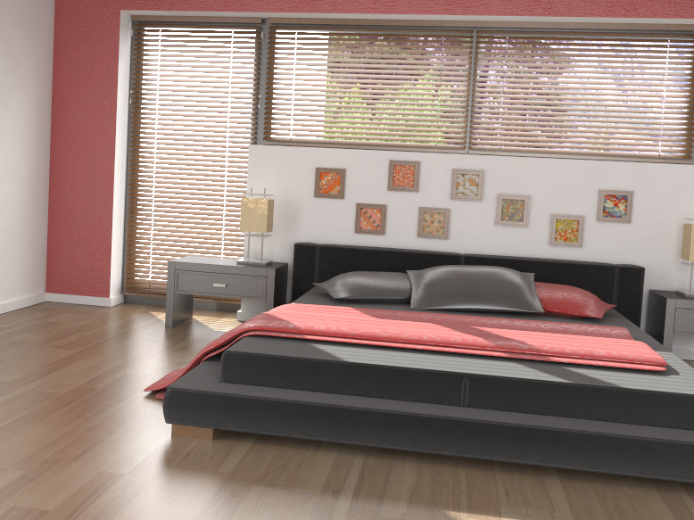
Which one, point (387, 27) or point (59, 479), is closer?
point (59, 479)

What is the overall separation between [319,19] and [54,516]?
4036 mm

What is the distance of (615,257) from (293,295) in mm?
2042

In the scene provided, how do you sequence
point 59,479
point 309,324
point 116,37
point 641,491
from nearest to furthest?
point 59,479
point 641,491
point 309,324
point 116,37

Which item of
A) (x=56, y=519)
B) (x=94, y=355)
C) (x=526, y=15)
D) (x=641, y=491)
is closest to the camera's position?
(x=56, y=519)

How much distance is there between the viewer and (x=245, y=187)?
5590mm

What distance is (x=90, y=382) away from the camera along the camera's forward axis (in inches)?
142

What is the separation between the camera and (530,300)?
4371 millimetres

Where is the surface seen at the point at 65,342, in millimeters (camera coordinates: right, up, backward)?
(-1583, -462, -4389)

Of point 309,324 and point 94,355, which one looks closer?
point 309,324

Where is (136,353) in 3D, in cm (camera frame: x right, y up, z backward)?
(-113, -50, -422)

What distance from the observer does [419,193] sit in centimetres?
517

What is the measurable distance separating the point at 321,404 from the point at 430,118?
303cm

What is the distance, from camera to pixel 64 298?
5.64 meters

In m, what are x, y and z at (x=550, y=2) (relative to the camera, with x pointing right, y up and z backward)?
(1.29, 1.64, -5.05)

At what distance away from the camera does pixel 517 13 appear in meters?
5.08

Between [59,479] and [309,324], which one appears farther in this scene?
[309,324]

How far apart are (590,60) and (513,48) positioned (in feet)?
1.63

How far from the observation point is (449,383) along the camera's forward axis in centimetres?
293

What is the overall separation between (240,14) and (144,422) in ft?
10.8

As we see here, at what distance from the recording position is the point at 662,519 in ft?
8.24

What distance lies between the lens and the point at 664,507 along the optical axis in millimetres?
2613

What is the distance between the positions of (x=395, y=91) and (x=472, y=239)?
116cm
